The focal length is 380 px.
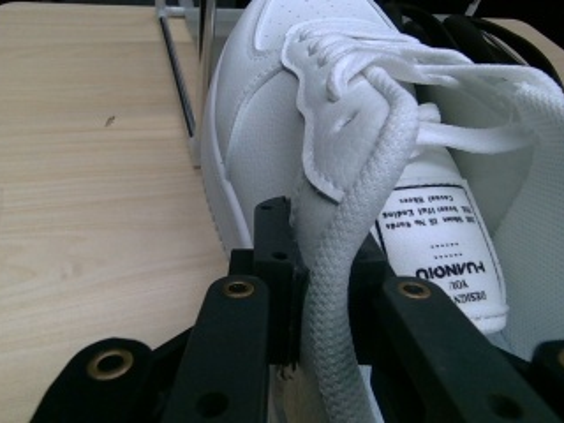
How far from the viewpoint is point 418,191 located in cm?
11.3

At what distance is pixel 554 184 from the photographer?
0.095m

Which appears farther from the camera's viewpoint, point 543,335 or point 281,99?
point 281,99

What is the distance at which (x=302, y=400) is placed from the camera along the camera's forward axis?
8.4 cm

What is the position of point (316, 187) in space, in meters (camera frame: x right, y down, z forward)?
(0.008, -0.006, 0.092)

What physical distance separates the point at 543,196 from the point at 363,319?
0.058 metres

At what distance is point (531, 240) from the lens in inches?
3.97

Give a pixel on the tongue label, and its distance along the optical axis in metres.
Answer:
(437,247), 0.102 metres

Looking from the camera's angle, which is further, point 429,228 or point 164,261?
point 164,261

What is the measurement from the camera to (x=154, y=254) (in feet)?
0.855

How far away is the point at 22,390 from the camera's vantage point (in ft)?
0.646

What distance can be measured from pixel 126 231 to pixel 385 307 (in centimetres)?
23.6

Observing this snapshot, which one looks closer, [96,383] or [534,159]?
[96,383]

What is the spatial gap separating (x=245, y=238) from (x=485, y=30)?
487 millimetres

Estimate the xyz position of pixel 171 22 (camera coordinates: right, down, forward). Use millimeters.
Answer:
(-132, -226, 450)

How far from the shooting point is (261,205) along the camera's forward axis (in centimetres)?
10.7

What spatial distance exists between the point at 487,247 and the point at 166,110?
1.035ft

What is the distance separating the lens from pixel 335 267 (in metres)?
0.080
